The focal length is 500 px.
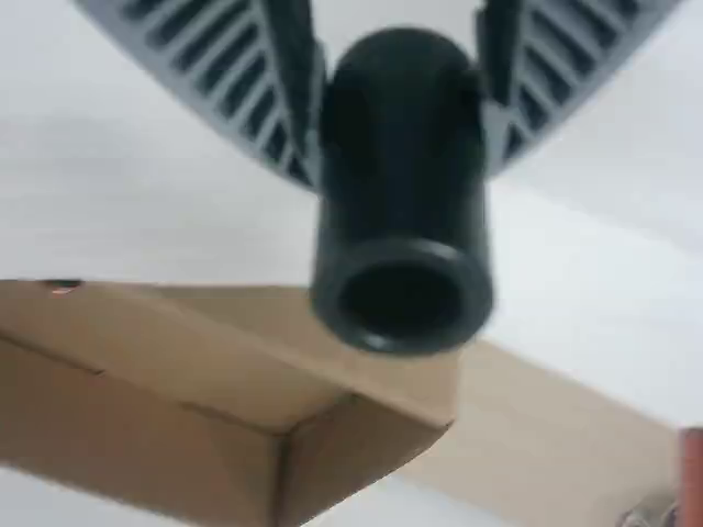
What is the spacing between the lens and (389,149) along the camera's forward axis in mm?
68

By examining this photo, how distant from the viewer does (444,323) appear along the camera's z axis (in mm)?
73

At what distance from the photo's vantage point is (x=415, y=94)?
2.78 inches

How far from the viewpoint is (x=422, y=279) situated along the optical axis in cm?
7.5

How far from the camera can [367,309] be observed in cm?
7.4

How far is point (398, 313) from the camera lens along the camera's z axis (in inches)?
2.96

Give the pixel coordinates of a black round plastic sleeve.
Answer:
(402,220)

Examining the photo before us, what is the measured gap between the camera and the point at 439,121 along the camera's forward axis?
0.07 m
